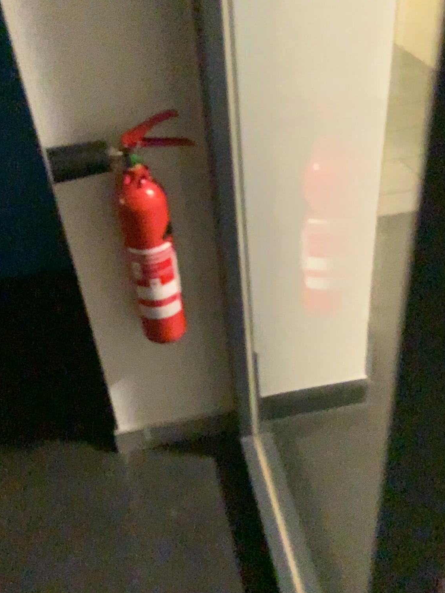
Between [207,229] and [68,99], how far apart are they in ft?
1.33

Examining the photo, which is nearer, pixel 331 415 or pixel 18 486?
pixel 18 486

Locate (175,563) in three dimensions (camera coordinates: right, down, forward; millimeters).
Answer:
(-110, 617, 1464)

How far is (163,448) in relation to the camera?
1729 millimetres

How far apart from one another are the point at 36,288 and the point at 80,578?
3.91 feet

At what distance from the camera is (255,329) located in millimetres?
1481

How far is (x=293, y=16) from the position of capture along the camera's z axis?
112 centimetres

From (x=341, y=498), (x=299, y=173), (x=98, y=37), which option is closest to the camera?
(x=98, y=37)

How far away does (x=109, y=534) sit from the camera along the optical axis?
5.03 feet

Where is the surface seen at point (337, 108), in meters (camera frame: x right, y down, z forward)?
(0.24, -0.39, 1.25)

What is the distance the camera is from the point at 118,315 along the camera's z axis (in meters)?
1.45

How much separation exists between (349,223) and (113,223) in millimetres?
552

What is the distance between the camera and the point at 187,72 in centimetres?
113

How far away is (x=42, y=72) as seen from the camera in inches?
42.7

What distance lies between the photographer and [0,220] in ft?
7.39

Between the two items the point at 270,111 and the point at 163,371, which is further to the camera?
the point at 163,371

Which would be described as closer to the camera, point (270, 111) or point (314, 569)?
point (270, 111)

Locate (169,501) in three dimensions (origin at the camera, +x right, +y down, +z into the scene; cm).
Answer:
(-13, 52, 159)

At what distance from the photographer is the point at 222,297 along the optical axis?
1.47 meters

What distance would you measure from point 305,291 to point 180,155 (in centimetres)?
49

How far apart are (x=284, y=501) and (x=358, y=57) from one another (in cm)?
102

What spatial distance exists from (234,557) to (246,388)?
1.27ft

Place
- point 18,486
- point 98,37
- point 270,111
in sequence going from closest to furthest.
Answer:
point 98,37 < point 270,111 < point 18,486
